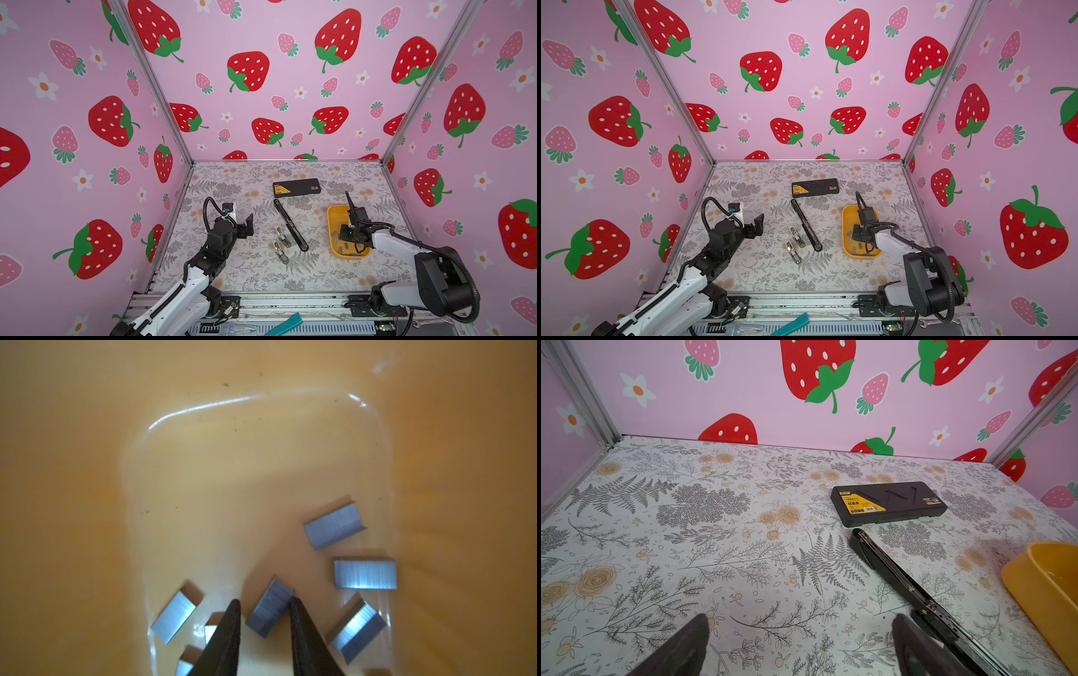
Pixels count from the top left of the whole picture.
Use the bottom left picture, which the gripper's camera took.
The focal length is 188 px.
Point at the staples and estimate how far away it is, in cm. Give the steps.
Location: (364, 574)
Edge pixels: (334, 574), (396, 574)
Span in the image = 396 - 334 = 62 px
True span ~ 2.7 cm
Distance from the camera = focal length * true span / span in the image = 188 * 2.7 / 62 = 8.2 cm
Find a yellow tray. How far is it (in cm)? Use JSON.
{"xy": [87, 485], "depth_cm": 8.6}
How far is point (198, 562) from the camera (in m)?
0.10
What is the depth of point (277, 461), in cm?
9.6
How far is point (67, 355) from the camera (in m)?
0.06
